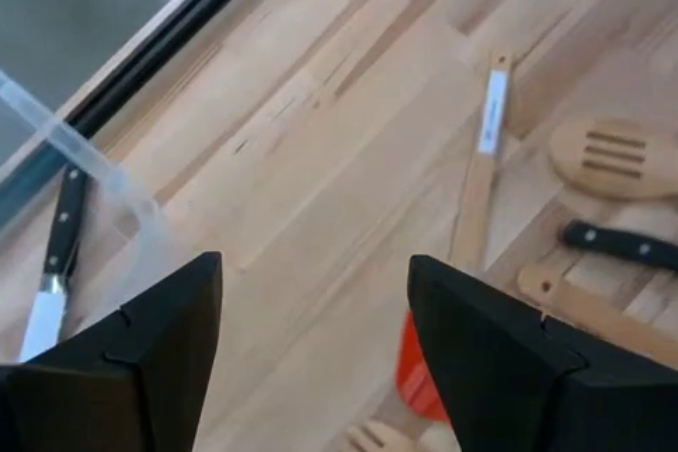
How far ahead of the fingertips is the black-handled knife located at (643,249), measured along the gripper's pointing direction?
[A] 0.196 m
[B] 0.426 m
[A] 0.196 m
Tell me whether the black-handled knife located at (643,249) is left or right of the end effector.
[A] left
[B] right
[B] right
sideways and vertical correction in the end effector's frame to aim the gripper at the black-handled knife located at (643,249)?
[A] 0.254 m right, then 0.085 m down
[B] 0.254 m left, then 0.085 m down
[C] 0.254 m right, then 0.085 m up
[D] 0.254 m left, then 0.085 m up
[A] 0.254 m right, then 0.085 m down
